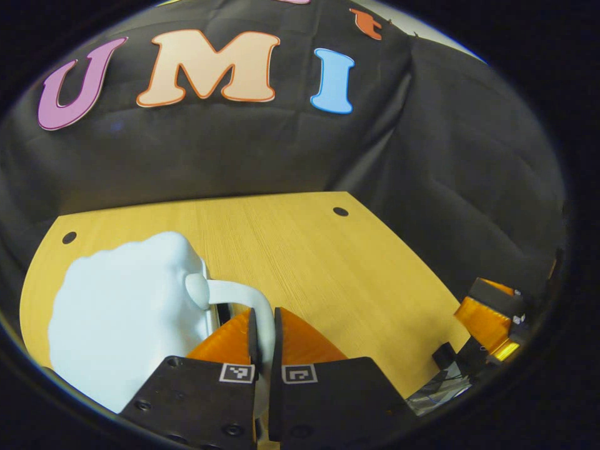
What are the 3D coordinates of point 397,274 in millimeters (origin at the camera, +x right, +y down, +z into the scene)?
(260, 143, 466)

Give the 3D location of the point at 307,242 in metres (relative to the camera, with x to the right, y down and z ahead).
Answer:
(0.020, 0.049, 0.498)

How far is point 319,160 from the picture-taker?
64.9 cm

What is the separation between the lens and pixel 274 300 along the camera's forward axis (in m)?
0.341

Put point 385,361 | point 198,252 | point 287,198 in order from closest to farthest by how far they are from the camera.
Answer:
point 385,361 < point 198,252 < point 287,198

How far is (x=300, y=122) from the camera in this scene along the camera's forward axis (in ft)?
1.691

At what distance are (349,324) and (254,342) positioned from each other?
0.304 metres

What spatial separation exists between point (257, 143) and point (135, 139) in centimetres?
33.2

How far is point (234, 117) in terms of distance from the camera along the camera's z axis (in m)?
0.419

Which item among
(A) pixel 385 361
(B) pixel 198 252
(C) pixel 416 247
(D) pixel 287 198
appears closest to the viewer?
(A) pixel 385 361

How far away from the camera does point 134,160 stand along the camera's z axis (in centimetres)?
35.3

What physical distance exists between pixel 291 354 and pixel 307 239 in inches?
16.93

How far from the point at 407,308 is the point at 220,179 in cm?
62.4

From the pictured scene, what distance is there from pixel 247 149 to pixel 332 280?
1.444ft

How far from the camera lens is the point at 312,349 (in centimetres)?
8.4

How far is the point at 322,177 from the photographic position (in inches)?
28.20

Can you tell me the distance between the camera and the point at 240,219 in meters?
0.514

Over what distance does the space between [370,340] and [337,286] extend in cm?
14.9

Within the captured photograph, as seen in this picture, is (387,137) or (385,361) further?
(387,137)

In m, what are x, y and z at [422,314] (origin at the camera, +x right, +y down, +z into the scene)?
(0.304, 0.235, 0.368)

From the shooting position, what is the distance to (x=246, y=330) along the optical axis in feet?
0.324

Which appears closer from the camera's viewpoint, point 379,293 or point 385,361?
point 385,361
